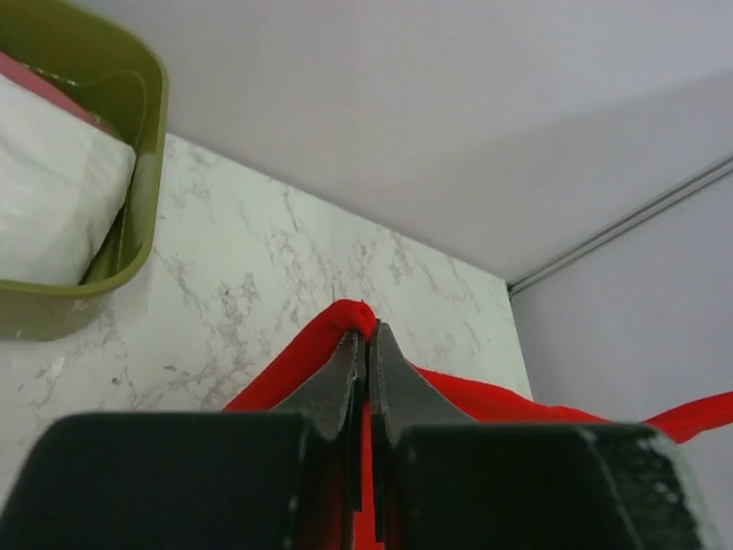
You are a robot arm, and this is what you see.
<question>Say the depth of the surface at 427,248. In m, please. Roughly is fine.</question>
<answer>1.02 m</answer>
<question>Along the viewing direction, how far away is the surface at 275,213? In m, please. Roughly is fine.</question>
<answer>0.79 m</answer>
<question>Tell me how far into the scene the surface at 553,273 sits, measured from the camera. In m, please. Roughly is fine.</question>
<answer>1.12 m</answer>
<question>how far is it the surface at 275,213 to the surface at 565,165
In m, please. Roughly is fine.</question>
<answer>0.55 m</answer>
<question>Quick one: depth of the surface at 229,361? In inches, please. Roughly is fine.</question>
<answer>24 in</answer>
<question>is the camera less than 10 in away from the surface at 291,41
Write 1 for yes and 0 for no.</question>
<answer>0</answer>
